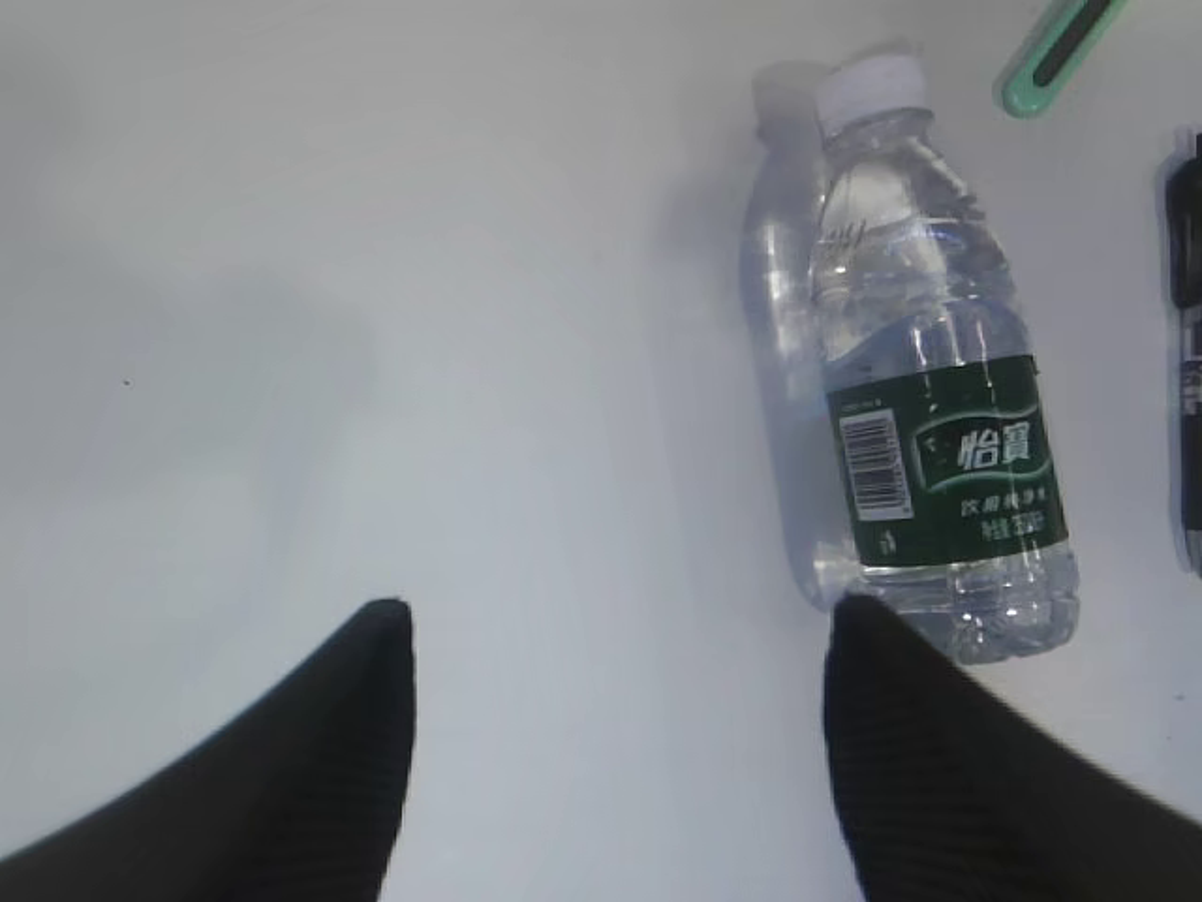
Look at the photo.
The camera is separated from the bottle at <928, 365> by 259 mm.
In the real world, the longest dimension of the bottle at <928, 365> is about 177 mm.
